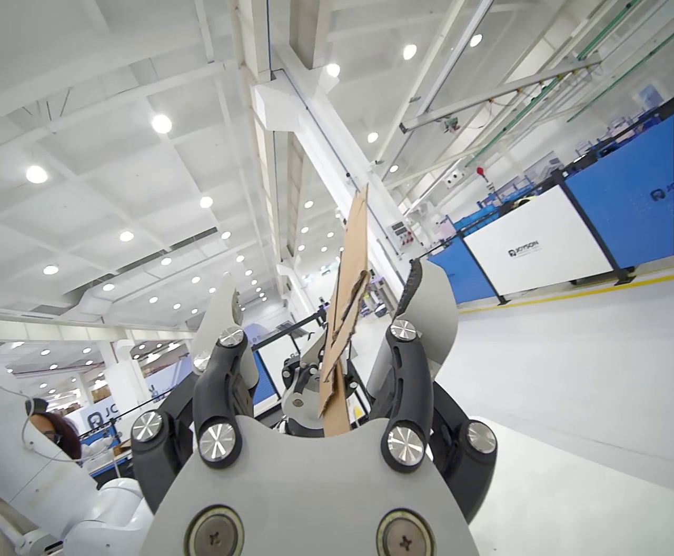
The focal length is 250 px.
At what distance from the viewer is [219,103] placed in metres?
3.043

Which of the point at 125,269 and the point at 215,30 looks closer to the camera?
the point at 215,30

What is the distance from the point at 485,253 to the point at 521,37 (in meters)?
3.746

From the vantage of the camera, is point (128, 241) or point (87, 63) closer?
point (87, 63)

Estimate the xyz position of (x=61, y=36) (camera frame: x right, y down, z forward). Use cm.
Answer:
(-202.3, -191.1, 176.1)

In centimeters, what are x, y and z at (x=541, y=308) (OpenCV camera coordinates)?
(229.4, 34.9, 241.6)

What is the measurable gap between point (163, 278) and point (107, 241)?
1.559m

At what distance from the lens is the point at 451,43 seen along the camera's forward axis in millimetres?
3276

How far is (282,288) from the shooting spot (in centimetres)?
596.0

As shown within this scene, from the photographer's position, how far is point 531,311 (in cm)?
247.3

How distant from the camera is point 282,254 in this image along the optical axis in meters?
6.102

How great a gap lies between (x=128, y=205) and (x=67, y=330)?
2.894 metres

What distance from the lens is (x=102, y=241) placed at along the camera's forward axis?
3797 millimetres

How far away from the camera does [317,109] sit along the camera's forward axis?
8.597ft

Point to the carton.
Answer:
[349, 294]

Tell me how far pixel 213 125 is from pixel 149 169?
3.350ft

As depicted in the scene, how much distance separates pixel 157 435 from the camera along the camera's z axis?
72 mm

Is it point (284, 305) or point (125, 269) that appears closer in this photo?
point (125, 269)
